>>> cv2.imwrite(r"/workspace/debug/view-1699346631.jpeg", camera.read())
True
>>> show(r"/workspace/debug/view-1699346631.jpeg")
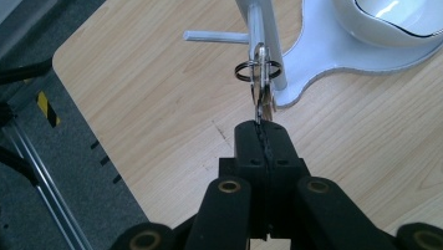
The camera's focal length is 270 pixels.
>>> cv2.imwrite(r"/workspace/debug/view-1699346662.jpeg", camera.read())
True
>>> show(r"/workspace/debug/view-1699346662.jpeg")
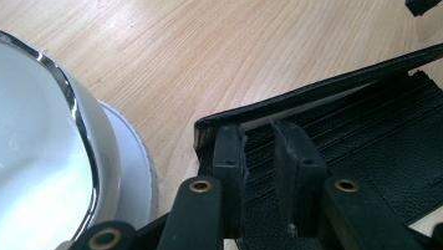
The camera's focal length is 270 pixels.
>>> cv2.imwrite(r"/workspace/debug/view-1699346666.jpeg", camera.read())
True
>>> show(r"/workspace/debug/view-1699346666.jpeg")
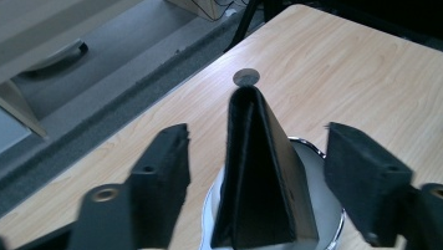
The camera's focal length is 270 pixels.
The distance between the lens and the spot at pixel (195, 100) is 48.4 centimetres.
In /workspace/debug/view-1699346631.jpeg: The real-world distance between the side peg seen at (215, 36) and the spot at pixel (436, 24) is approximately 23.0 centimetres.
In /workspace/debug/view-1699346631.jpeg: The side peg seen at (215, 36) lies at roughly 19.6 centimetres from the camera.
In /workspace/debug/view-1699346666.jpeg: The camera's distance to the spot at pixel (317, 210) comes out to 30.2 centimetres.
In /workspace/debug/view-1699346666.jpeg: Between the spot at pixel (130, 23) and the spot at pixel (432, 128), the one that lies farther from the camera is the spot at pixel (130, 23).
